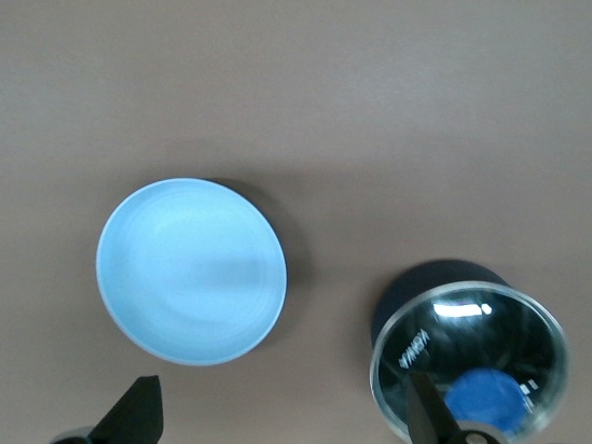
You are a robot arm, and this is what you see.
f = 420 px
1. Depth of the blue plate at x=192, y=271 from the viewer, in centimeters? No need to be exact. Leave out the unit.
45
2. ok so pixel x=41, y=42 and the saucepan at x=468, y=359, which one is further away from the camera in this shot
pixel x=41, y=42
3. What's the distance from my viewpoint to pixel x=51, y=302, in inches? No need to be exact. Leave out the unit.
19
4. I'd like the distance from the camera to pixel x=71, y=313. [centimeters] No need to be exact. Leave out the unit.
48
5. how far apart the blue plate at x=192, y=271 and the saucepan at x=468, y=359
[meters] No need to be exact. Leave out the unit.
0.29
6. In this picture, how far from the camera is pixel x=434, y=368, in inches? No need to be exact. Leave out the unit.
14
